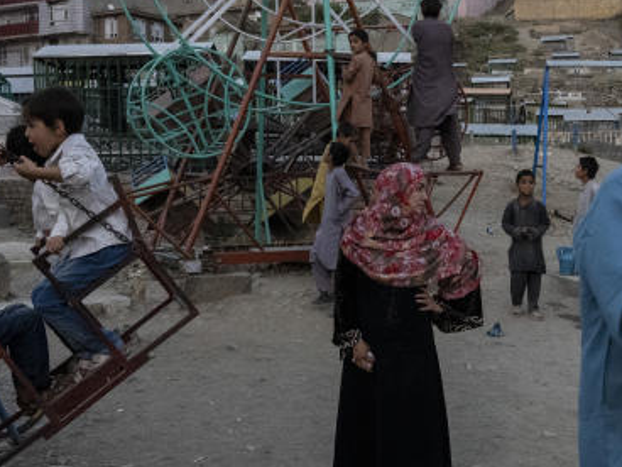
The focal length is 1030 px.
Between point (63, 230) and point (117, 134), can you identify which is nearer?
point (63, 230)

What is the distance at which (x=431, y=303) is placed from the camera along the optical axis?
483cm

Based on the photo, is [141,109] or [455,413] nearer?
[455,413]

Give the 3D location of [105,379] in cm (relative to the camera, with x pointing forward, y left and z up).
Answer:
(455, 83, -60)

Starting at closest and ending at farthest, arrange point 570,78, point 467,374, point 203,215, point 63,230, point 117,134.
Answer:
1. point 63,230
2. point 467,374
3. point 203,215
4. point 117,134
5. point 570,78

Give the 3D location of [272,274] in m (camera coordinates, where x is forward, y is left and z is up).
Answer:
(11.42, 0.38, -0.44)

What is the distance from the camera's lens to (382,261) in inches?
190

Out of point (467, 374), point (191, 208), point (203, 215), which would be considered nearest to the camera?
point (467, 374)

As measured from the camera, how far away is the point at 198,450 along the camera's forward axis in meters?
6.33

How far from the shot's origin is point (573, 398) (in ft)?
23.6

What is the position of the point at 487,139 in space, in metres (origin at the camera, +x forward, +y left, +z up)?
(31.43, -5.46, 2.90)

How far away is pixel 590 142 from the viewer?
27831 mm

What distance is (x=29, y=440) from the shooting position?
4313 millimetres

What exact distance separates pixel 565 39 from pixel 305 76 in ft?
147

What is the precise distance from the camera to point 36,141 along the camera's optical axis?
5.15 metres

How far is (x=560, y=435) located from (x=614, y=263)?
495cm

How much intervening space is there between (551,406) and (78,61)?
20.1 m

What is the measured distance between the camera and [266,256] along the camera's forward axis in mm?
11007

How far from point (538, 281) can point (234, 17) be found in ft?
105

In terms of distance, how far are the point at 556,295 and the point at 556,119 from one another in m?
22.4

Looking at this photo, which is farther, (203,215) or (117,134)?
(117,134)

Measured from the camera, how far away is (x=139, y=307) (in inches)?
400

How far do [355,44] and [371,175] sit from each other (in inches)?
61.6
